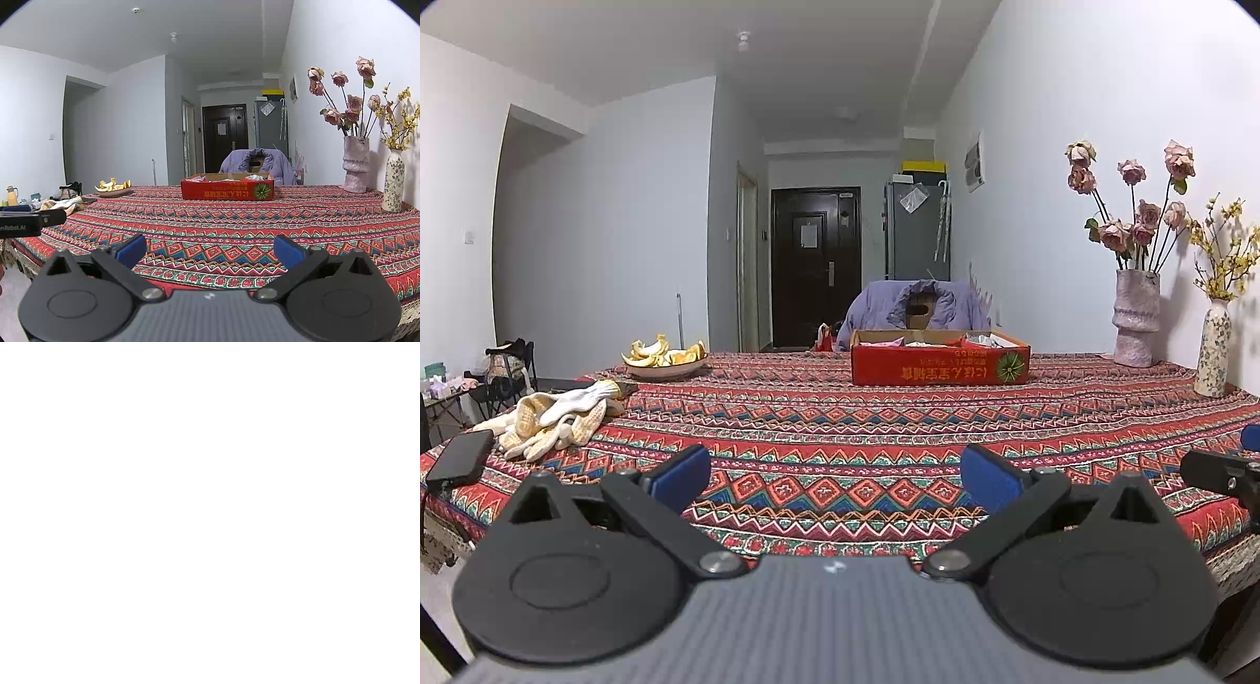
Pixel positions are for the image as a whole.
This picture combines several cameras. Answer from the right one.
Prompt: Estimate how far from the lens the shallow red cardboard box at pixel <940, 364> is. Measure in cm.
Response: ~66.3 cm.

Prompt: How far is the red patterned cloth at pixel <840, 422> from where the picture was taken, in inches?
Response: ~20.2 in.

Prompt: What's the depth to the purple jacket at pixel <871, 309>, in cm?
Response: ~158.5 cm.

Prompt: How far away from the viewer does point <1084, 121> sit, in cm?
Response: ~103.0 cm.

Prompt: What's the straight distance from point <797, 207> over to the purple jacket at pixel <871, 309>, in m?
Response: ~3.791 m.

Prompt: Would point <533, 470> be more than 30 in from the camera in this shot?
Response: No.

